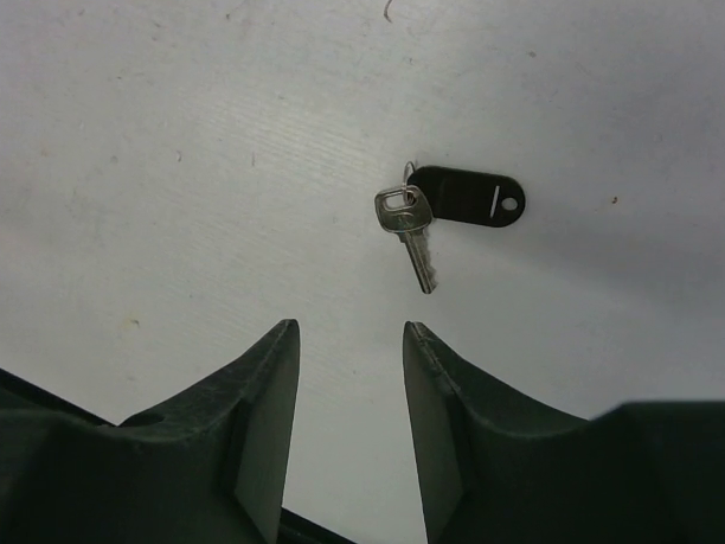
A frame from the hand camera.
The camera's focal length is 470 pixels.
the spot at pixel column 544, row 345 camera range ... 21.6 cm
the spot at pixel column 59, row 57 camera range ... 21.3 cm
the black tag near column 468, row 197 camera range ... 19.0 cm
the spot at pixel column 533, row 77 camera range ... 16.8 cm
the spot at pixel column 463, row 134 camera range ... 18.3 cm
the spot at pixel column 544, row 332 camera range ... 21.3 cm
